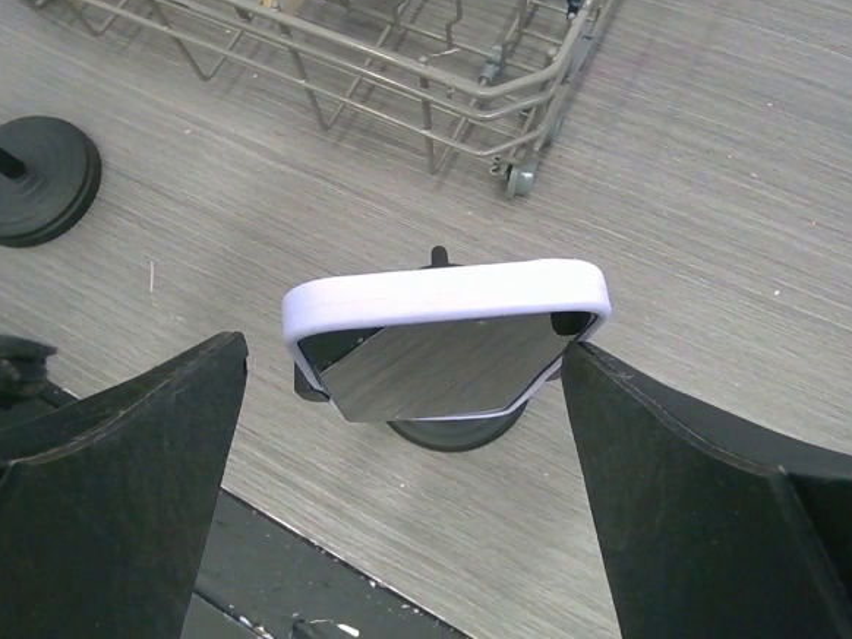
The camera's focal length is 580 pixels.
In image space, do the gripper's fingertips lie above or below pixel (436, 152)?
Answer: Below.
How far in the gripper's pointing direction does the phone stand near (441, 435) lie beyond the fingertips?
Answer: Approximately 3.1 inches.
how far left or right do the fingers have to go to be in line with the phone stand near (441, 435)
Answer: 0.8 inches to the right.
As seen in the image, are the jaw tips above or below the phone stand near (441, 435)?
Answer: Above.
